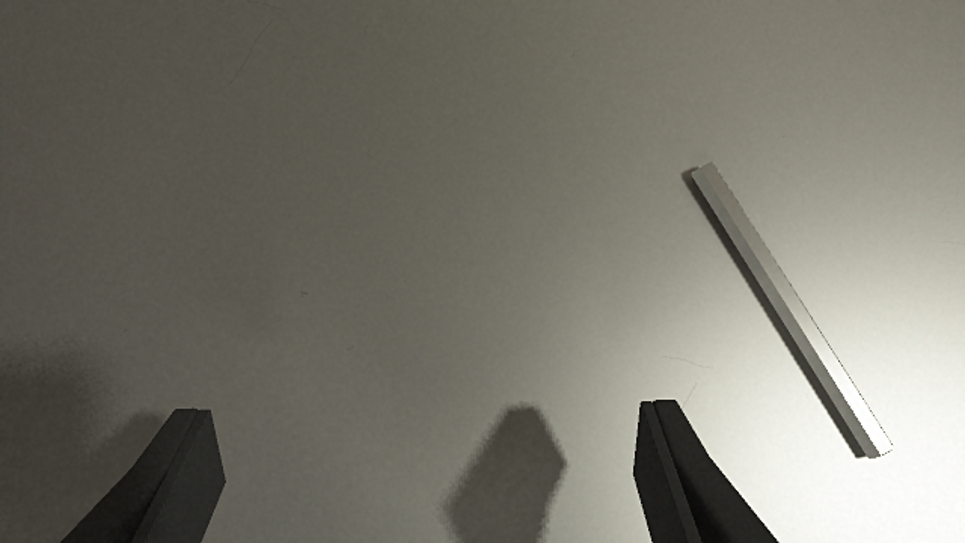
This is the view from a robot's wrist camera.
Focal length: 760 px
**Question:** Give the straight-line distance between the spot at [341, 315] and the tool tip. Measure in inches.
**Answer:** 2.3

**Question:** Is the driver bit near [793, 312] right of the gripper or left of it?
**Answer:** right

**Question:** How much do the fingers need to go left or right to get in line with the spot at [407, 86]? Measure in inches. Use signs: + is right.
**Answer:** -0.3

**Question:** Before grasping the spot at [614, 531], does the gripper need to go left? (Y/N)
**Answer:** N

